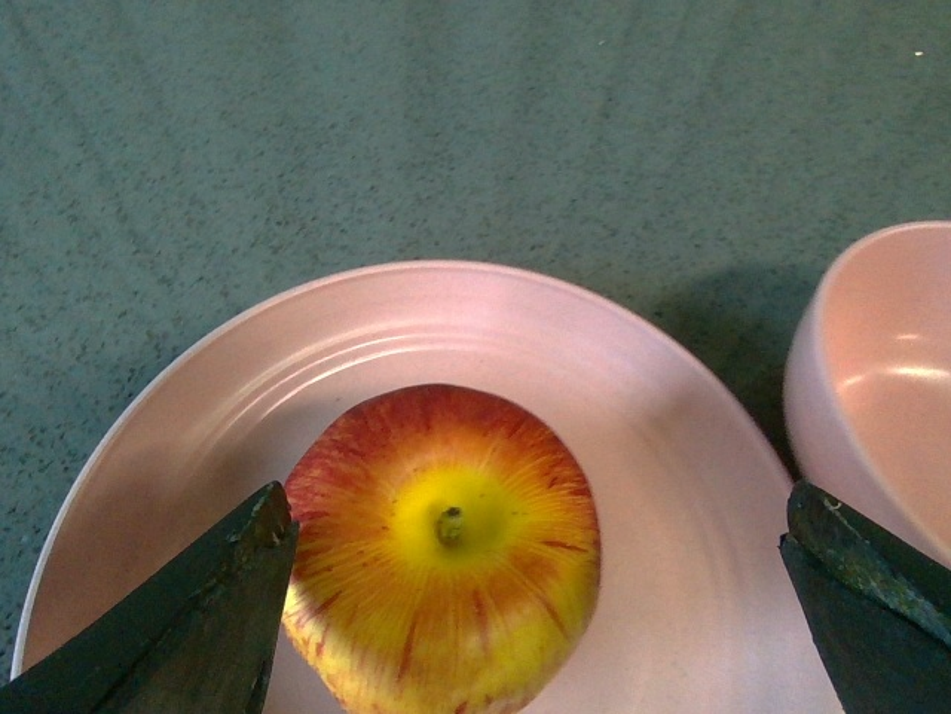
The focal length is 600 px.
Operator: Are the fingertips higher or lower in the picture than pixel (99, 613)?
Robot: Higher.
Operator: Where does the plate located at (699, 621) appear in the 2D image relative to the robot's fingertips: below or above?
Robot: Below.
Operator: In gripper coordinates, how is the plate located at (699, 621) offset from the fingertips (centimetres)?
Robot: 5.3 centimeters right, 7.4 centimeters down, 2.9 centimeters forward.
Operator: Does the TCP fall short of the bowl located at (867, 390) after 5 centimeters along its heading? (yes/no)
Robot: Yes.
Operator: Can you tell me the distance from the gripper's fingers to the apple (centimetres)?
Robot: 2.1 centimeters.
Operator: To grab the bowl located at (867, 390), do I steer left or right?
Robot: Right.
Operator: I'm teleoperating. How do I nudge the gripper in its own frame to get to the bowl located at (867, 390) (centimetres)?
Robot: 13.5 centimeters right, 4.6 centimeters down, 10.4 centimeters forward.
